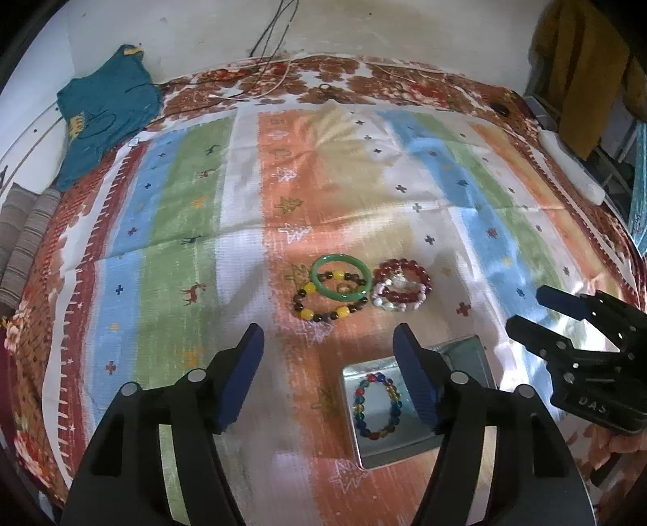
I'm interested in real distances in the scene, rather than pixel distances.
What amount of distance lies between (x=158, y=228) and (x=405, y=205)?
386mm

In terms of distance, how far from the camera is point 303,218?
0.35 meters

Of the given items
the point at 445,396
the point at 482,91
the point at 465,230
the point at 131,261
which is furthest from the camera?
the point at 482,91

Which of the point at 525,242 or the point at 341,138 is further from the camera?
the point at 341,138

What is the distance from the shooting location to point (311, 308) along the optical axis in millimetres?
278

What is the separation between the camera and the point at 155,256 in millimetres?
289

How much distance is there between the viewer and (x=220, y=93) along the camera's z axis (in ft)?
1.88

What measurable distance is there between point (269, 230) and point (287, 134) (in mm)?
271

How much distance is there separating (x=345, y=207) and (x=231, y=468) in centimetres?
36.1

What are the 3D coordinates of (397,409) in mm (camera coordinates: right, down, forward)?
(73, 149, 222)

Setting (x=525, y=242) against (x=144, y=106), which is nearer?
(x=525, y=242)

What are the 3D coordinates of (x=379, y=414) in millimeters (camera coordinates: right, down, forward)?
(52, 150, 218)

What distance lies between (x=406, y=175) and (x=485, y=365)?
34.5cm

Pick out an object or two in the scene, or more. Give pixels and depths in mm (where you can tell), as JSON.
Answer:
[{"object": "teal garment", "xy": [105, 113]}, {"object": "metal tin", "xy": [481, 356], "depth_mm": 195}, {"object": "multicoloured bead bracelet", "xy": [377, 406]}, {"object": "mustard garment", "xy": [582, 61]}, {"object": "green bangle", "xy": [342, 276]}, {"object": "red bead bracelet", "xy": [404, 279]}]

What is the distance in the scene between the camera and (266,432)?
195mm

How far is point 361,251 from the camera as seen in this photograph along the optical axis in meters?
0.33

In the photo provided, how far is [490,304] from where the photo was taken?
290mm

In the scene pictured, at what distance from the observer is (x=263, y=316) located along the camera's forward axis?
0.858 ft
